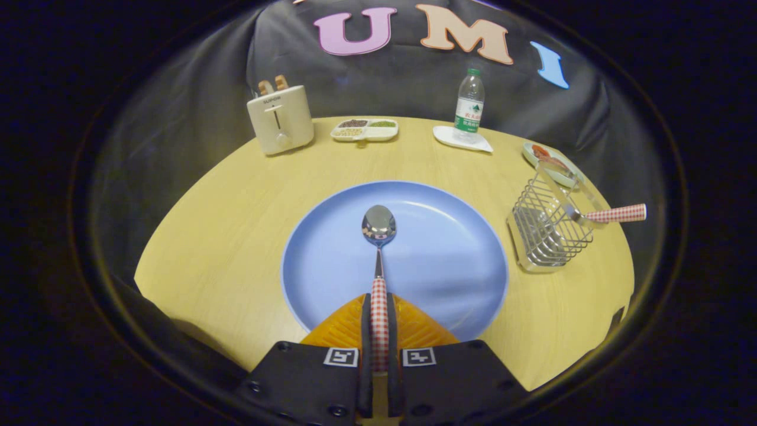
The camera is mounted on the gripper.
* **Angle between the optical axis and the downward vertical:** 42°
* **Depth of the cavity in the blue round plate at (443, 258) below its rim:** 0.025 meters
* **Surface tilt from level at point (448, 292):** 8°
